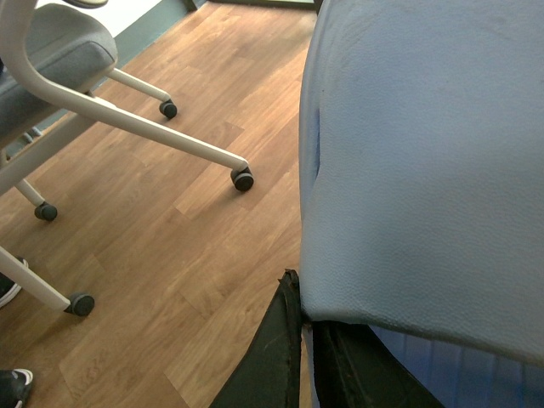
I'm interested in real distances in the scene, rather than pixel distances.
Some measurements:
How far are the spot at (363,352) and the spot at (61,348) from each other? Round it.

34 in

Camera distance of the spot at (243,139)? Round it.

36 in

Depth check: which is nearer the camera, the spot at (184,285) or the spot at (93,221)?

The spot at (184,285)

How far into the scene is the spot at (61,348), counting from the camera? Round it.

29 in

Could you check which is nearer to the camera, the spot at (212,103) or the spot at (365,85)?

The spot at (365,85)

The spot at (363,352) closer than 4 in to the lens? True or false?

True

